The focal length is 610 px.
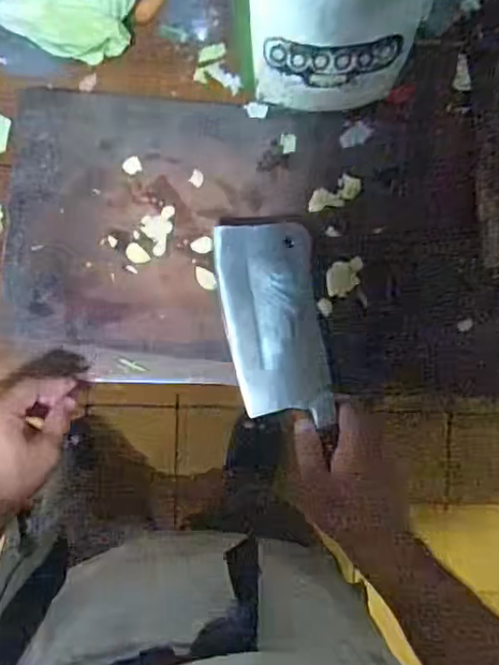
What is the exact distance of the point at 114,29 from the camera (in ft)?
1.88

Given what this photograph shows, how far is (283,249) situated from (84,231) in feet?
0.64

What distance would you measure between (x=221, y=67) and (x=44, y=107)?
176 mm

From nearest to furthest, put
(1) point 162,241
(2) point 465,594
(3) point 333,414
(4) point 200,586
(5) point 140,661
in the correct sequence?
1. (5) point 140,661
2. (4) point 200,586
3. (2) point 465,594
4. (3) point 333,414
5. (1) point 162,241

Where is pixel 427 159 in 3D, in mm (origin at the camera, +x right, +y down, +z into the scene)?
(163, -161, 605)

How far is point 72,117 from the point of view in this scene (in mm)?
581

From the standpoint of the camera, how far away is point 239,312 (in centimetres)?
54.7

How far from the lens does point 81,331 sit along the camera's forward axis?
22.63 inches

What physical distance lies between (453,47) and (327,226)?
211 mm

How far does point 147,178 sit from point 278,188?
0.417 feet

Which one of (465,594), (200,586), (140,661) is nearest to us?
(140,661)

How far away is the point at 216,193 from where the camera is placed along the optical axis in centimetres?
59.8

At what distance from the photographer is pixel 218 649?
27.6 cm

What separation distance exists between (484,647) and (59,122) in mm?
560

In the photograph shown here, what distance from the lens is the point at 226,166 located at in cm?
60.4

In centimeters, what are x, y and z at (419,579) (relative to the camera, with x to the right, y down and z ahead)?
(12.4, 18.5, 45.5)

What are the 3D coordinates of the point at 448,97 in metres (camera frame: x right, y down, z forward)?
(0.185, -0.223, 0.621)

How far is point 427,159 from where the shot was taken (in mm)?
605

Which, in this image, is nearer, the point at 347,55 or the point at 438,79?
the point at 347,55

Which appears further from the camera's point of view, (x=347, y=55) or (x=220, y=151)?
(x=220, y=151)

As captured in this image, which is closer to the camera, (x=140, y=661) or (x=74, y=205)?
(x=140, y=661)

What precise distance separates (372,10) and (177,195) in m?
0.22

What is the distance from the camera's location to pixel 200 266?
0.59 m
